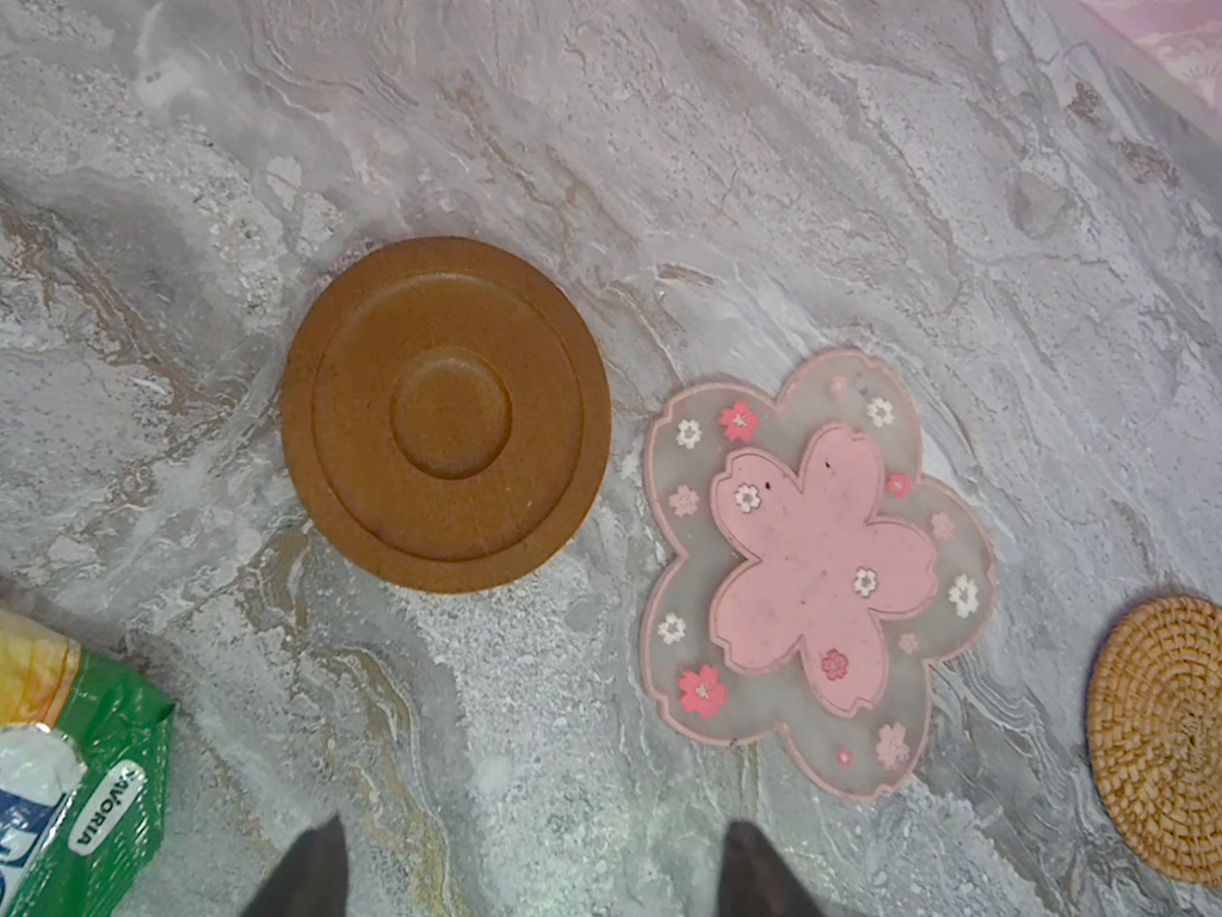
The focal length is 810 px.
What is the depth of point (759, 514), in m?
0.30
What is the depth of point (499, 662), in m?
0.26
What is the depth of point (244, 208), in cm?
26.2
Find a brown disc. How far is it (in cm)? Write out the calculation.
Position in the image: (442, 393)
Endpoints: (446, 238), (446, 591)
Size in pixels = 591 - 238 = 353 px
Real size ~ 10.8 cm
Distance from the camera = focal length * real size / size in pixels = 810 * 10.8 / 353 = 24.8 cm
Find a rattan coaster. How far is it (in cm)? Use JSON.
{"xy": [1190, 731], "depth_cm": 33.4}
